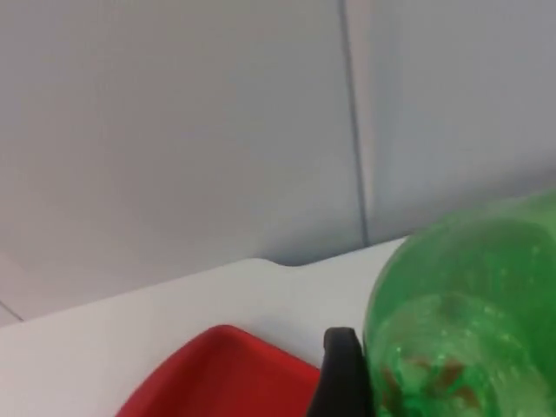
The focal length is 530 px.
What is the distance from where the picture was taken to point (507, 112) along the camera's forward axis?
1.655 ft

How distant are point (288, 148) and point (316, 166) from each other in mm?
40

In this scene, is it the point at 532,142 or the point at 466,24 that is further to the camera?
the point at 532,142

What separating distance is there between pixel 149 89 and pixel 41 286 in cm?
26.5

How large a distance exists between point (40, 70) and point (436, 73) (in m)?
0.302

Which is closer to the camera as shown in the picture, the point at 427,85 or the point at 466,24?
the point at 466,24

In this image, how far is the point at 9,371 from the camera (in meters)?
0.556

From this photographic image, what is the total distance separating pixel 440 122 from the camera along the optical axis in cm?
49.3

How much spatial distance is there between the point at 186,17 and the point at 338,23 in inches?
4.24

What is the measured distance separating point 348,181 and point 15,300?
36.0 centimetres

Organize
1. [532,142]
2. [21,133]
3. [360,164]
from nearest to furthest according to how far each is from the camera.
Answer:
[21,133] < [360,164] < [532,142]

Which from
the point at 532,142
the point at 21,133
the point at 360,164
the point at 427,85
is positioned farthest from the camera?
the point at 532,142

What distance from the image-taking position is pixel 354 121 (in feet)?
1.528

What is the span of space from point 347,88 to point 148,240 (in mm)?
241

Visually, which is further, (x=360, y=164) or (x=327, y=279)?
(x=327, y=279)

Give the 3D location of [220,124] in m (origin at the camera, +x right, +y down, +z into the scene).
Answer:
(-0.050, -0.076, 0.432)

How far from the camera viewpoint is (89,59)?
36.2cm

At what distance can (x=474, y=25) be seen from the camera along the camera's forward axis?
41.3 cm

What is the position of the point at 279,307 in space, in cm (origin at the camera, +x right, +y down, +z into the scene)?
(-0.2, 9.3, 54.8)

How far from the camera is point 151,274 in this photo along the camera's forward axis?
1.879ft

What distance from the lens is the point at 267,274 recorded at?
57.4cm

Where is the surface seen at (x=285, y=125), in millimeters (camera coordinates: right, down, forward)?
(3, -78, 450)

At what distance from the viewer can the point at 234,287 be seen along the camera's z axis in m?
0.571
